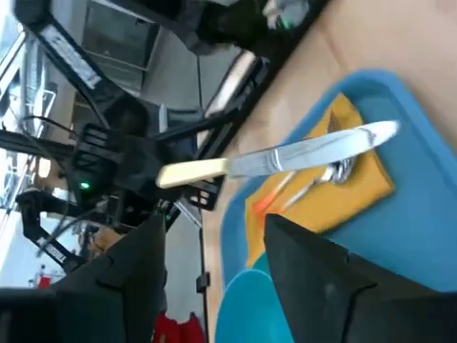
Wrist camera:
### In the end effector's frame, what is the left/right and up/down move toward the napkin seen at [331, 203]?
right: 144 millimeters / down: 87 millimeters

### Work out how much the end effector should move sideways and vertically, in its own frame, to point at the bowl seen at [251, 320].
right: 64 millimeters / down: 218 millimeters

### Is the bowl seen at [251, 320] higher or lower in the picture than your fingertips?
lower

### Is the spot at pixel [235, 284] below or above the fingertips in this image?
below

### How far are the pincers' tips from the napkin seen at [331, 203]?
approx 258 millimeters

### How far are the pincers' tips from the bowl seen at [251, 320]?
approx 282 millimeters

